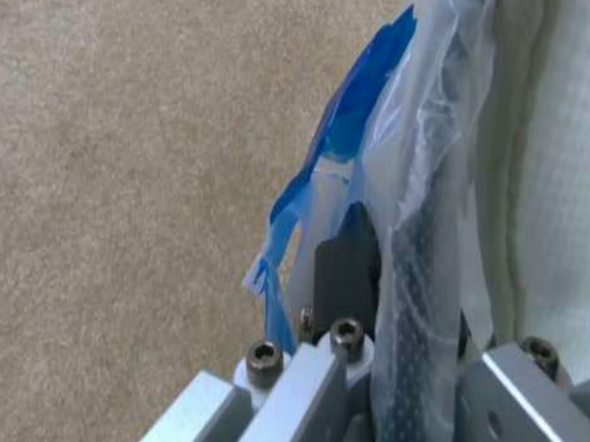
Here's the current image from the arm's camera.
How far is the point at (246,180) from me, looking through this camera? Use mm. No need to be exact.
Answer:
roughly 423 mm
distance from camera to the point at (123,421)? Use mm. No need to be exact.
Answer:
roughly 342 mm
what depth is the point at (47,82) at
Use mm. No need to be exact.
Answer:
roughly 417 mm
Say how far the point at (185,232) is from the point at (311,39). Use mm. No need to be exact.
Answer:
roughly 228 mm
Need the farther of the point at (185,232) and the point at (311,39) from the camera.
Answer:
the point at (311,39)
